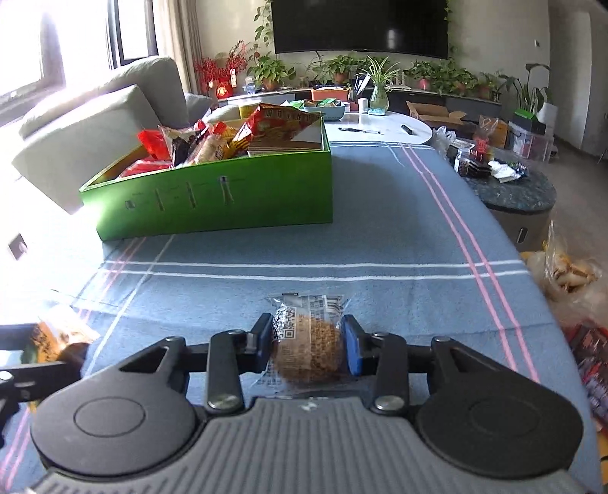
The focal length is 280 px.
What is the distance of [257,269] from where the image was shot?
0.677 feet

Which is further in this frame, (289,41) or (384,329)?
(289,41)

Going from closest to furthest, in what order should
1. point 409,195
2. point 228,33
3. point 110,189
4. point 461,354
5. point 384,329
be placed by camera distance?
1. point 461,354
2. point 384,329
3. point 110,189
4. point 409,195
5. point 228,33

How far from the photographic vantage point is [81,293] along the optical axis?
0.641 ft

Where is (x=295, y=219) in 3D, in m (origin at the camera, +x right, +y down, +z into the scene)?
(-0.010, -0.029, 0.246)

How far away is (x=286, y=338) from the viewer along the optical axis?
11.7 cm

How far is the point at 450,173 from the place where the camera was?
0.328 m

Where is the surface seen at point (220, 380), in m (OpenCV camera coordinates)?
(-0.022, 0.033, 0.064)

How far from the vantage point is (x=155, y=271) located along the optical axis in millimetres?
213

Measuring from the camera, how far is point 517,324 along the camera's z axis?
0.141m

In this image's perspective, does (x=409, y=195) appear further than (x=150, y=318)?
Yes

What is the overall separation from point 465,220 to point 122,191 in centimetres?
33.1

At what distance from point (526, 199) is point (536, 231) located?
3.92 inches

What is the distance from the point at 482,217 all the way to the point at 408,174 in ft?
0.381

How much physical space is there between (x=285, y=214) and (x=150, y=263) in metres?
0.128

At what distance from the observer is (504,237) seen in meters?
0.213

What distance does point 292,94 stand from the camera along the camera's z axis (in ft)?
6.625

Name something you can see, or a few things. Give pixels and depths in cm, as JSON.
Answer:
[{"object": "wrapped cake", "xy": [310, 350], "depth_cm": 11.3}]
